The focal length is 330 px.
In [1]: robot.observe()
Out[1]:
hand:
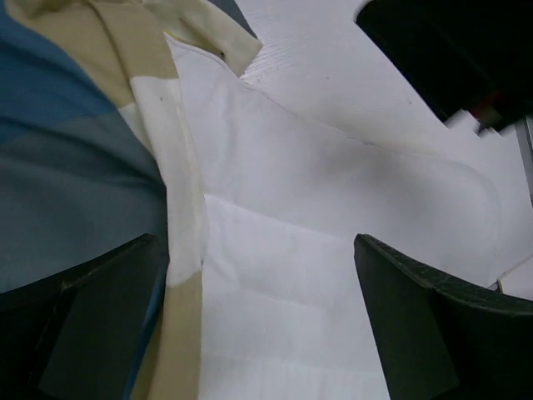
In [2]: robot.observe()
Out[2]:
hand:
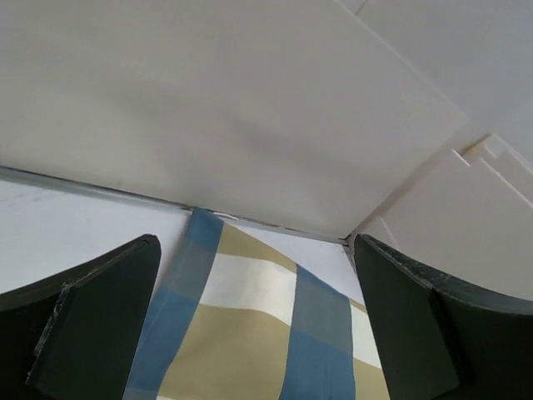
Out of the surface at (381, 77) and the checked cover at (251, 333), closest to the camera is the checked cover at (251, 333).
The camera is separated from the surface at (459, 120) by 90.3 cm.
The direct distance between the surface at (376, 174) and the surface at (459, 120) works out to 26.5 cm.
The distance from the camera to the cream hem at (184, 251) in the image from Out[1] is 29.8 cm.
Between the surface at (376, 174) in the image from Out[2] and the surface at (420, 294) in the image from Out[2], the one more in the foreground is the surface at (420, 294) in the image from Out[2].
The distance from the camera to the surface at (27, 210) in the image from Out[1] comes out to 25.7 cm.
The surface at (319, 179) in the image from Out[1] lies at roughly 37.6 cm from the camera.
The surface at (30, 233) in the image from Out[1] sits 25.7 cm from the camera.
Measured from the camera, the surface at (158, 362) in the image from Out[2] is 47.9 cm away.
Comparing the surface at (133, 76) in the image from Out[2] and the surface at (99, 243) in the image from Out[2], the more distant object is the surface at (99, 243) in the image from Out[2].
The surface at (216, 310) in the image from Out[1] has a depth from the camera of 34.7 cm.
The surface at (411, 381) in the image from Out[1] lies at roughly 9.2 cm from the camera.
